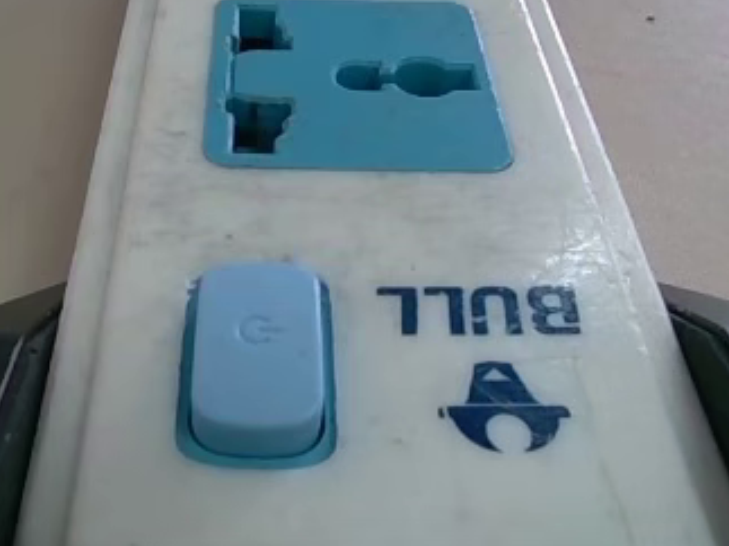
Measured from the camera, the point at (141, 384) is 7.3 cm away.
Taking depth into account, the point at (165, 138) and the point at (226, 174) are 0.9 cm apart.
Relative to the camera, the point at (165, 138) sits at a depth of 9.5 cm.
